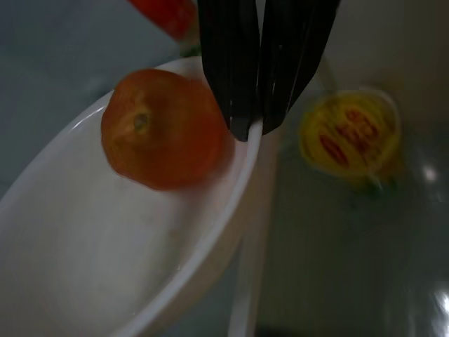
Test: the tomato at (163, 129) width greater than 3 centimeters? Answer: yes
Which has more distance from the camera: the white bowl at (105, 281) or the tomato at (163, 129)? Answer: In terms of distance to the camera, between the tomato at (163, 129) and the white bowl at (105, 281) the larger belongs to the white bowl.
